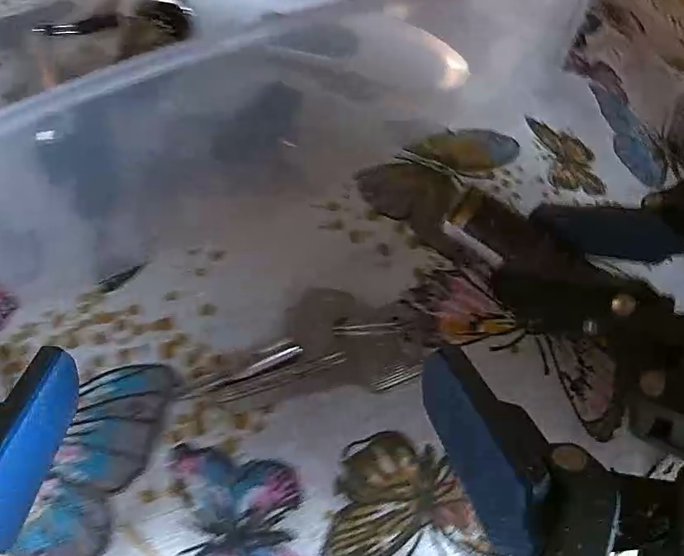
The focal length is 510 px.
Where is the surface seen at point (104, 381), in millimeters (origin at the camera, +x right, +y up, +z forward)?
(-64, -30, 126)

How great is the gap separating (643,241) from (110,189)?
0.538ft

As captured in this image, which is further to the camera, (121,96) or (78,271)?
(78,271)

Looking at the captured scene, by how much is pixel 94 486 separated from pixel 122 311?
51 mm

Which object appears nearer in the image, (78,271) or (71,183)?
(71,183)

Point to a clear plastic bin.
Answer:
[120,148]

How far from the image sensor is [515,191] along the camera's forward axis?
186 mm

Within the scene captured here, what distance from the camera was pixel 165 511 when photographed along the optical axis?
112 mm

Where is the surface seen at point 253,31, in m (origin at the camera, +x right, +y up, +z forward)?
(-0.018, 0.054, 0.100)

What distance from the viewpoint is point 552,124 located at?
0.216m

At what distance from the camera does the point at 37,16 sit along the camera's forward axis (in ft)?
0.685

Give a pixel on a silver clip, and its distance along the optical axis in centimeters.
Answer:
[318, 346], 14.2 centimeters

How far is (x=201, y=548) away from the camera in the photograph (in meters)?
0.109

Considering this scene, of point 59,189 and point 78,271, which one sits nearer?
point 59,189

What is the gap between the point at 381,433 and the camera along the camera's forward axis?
0.435ft

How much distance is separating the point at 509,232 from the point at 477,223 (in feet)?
0.037

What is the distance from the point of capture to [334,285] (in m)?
0.153

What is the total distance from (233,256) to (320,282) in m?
0.028

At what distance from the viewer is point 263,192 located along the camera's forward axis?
0.160 metres
